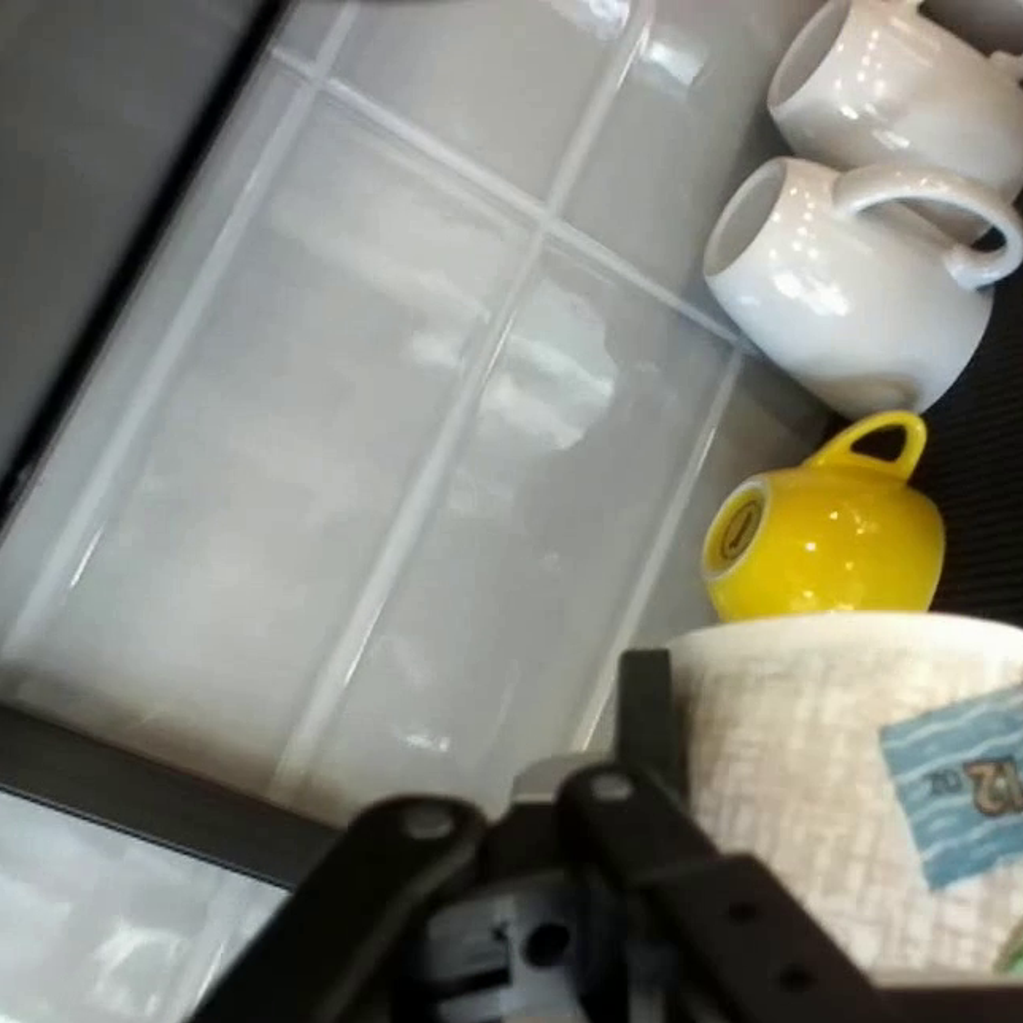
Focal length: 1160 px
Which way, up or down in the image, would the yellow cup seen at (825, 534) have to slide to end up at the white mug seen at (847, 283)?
up

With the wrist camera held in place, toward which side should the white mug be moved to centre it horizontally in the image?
left

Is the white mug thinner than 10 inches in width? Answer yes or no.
yes

